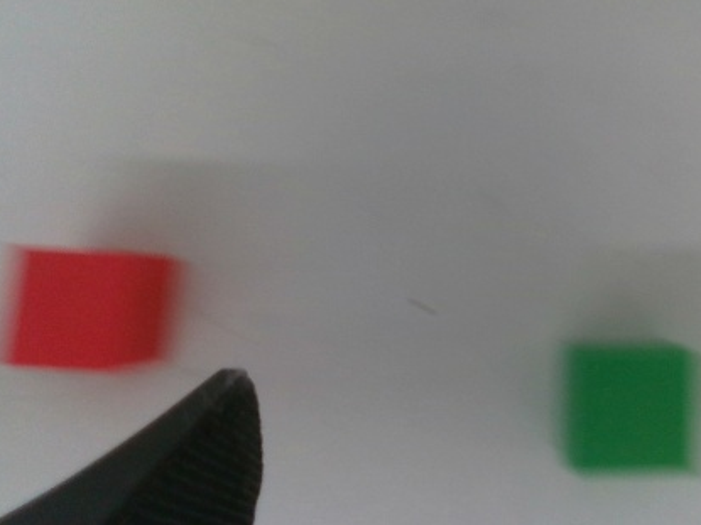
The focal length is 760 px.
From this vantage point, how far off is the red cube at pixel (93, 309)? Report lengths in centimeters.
The red cube at pixel (93, 309) lies at roughly 28.7 centimeters from the camera.
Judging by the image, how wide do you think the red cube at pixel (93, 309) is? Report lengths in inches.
Width-wise, the red cube at pixel (93, 309) comes in at 1.7 inches.
